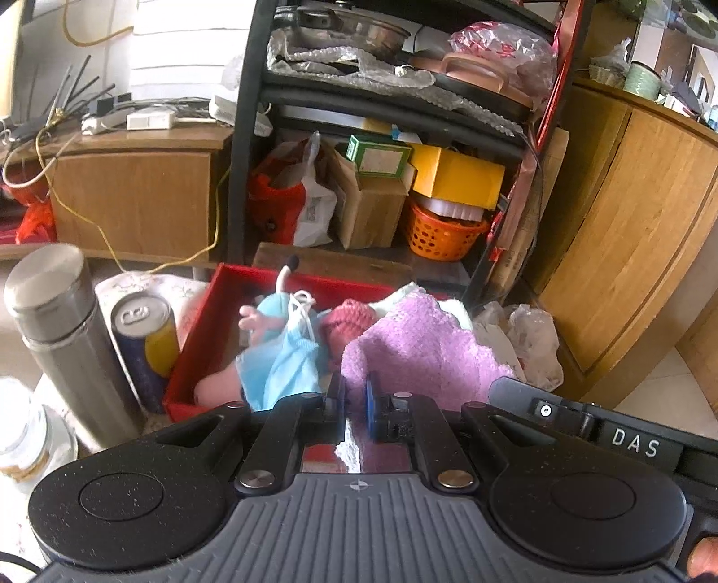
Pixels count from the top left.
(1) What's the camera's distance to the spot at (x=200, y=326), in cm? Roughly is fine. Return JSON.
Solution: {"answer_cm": 29}
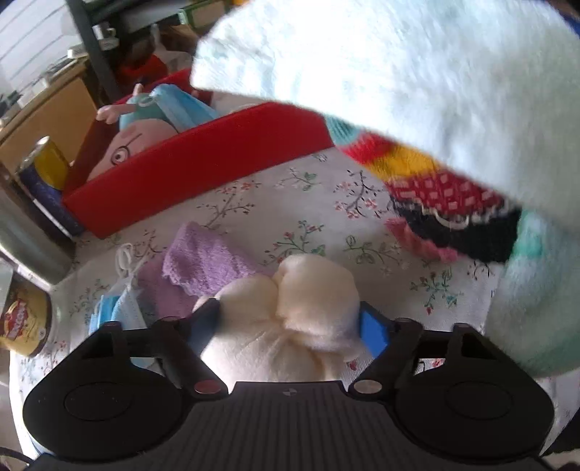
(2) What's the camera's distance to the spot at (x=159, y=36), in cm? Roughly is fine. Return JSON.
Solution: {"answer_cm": 50}
